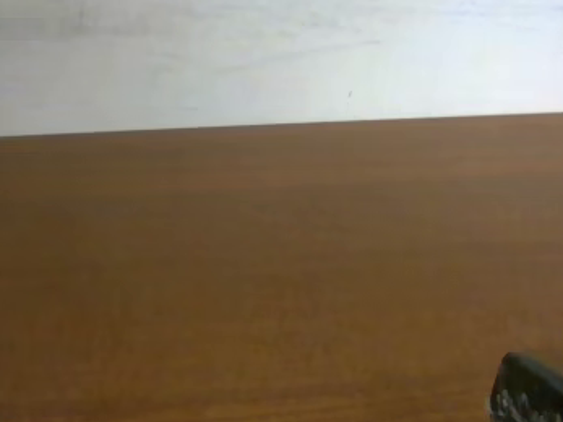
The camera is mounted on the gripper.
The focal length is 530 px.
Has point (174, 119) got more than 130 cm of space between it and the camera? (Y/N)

N

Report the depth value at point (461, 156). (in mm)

approx. 554 mm

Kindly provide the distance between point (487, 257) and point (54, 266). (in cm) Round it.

approx. 33 cm

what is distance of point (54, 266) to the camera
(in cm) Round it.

approx. 39 cm

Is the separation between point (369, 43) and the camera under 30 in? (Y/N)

Y

